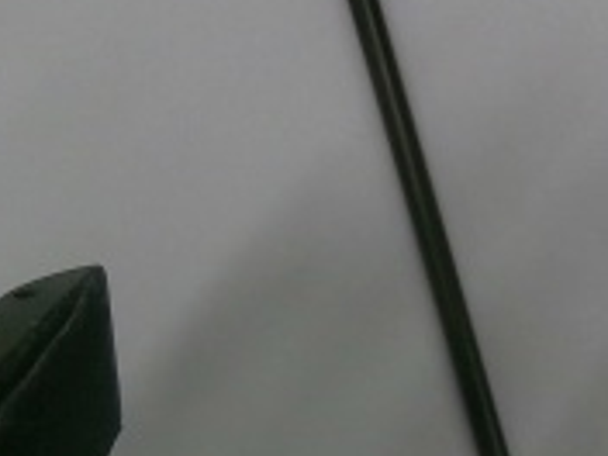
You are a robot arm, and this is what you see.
Prompt: Find out if the handle at <416, 191> is farther than 0.2 metres from the camera
Return a boolean.
Response: false

Prompt: Can you tell if the point at <388, 357> is closer to the camera than the point at <19, 374>? Return a boolean.
Response: false

Prompt: How far does the point at <22, 112> lie from the point of view of this shot? (in m) Leave out the unit.
Response: 0.147

Prompt: distance the handle at <416, 191> and the point at <557, 167>
(in m) Leave out the unit.
Response: 0.029

Prompt: From the point at <343, 174>, how far is the point at <22, 112>? (in m) Leave out the unit.
Response: 0.062

Prompt: Looking at this photo, what's the depth of the point at <471, 450>? (in m) Leave out the unit.
Response: 0.144

Prompt: What distance separates the point at <343, 174> from the camera? (in m) Leave out the unit.
Response: 0.146

